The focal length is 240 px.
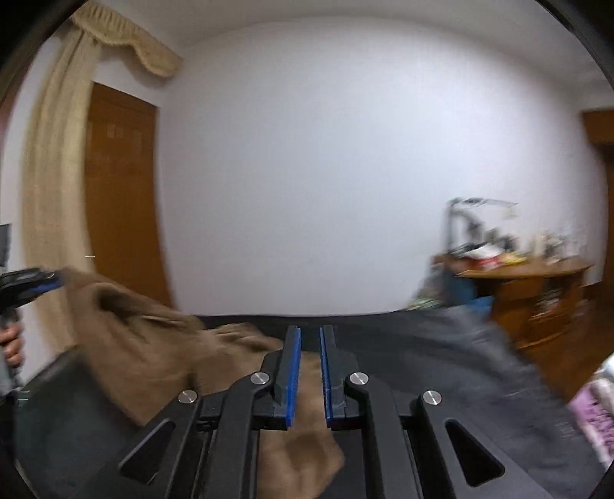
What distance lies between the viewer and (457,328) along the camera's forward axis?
0.437 metres

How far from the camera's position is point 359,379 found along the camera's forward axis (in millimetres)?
73

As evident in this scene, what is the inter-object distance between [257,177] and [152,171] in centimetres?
94.7

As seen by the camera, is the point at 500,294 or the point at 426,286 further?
the point at 426,286

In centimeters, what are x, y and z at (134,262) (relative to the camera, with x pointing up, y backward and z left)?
(4.7, -145.2, 133.4)

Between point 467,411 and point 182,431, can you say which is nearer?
point 182,431

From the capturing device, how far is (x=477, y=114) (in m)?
1.252

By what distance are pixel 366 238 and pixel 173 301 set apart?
172.9cm

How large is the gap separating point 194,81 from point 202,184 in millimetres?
980

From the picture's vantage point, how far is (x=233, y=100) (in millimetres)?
1410

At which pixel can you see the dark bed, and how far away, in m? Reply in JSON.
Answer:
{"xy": [441, 345], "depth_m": 0.395}

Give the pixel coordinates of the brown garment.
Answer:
(126,338)

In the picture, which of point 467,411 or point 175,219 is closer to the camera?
point 467,411

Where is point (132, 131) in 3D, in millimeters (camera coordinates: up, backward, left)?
(1063, -1229, 1375)

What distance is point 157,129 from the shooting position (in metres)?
1.482

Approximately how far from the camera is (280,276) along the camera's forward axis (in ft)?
5.719

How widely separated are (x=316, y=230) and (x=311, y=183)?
325mm

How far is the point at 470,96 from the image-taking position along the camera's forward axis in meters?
1.211

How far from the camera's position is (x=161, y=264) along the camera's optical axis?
174.1cm
